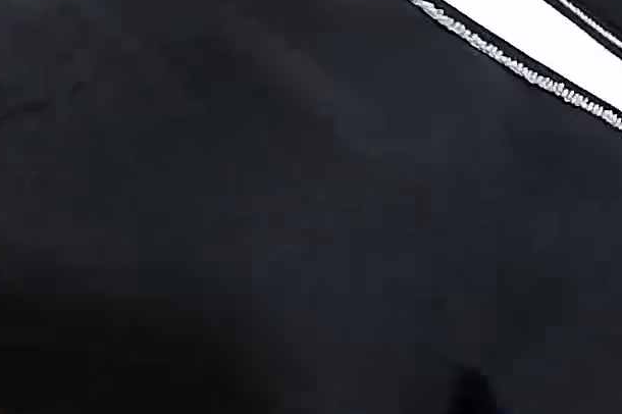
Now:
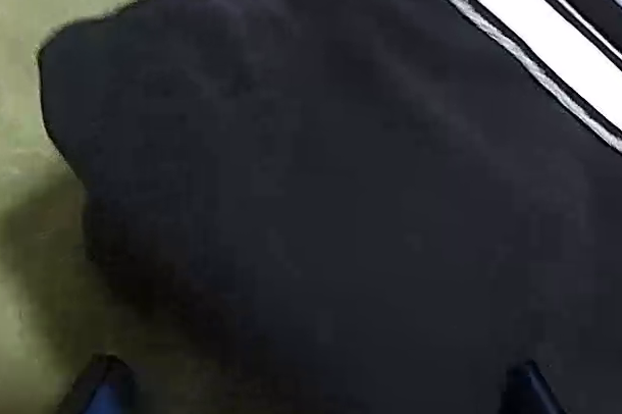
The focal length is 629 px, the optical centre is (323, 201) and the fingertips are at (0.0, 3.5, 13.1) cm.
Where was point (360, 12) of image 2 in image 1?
out of view
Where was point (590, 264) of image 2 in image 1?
[520, 226]
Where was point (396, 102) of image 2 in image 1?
[266, 83]
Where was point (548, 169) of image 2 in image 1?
[462, 127]
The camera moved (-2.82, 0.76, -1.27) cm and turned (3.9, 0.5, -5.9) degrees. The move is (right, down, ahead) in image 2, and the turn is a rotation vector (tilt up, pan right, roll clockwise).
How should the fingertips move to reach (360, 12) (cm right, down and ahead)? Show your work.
Same point in image 1: out of view, so can't triangulate
Depth ≈ 16.6 cm
Right of the camera = (x - centre x) × depth / focal length = (360 - 323) × 16.6 / 629 = 1.0 cm
Down from the camera = (y - centre y) × depth / focal length = (12 - 201) × 16.6 / 629 = -5.0 cm
From the fingertips = (right, down, depth) - fingertips = (1.0, -5.0, 16.6) - (0.0, 3.5, 13.1) = (1.0, -8.5, 3.5) cm
Between the fingers? no
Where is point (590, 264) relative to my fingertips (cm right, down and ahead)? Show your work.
Same point in image 1: (520, 226)
Lens distortion: too large to triangulate
Depth ≈ 16.1 cm
Right of the camera ≈ 7.3 cm
Down from the camera ≈ 1.7 cm
From the fingertips = (right, down, depth) - fingertips = (7.3, 1.7, 16.1) - (0.0, 3.5, 13.1) = (7.3, -1.8, 3.0) cm
Between the fingers? no
